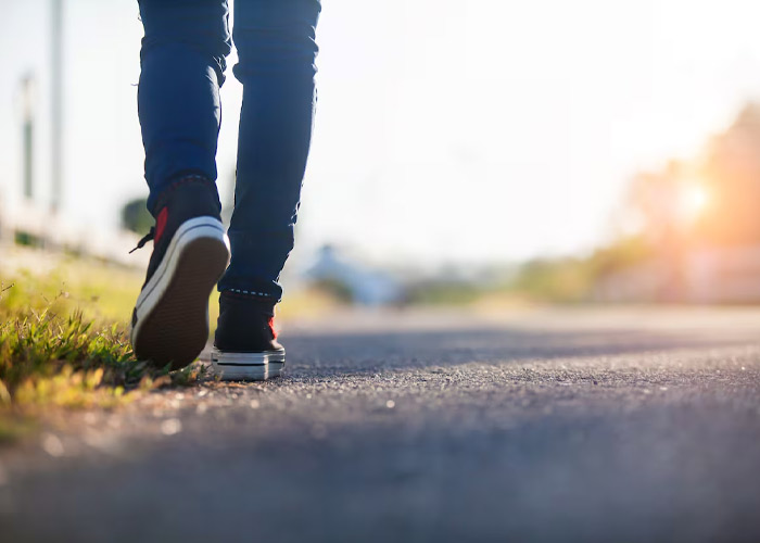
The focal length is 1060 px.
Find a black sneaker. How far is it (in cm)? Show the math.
Location: (180, 275)
Opposite edges: (163, 364), (200, 179)
Apparent span = √((200 − 163)² + (364 − 179)²) = 189 px
Real span ≈ 21.0 cm
Distance from the camera = focal length × real span ÷ apparent span = 1060 × 21.0 ÷ 189 = 117.8 cm
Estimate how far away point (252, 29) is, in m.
1.339
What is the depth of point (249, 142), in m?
1.343
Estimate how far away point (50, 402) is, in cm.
96.1
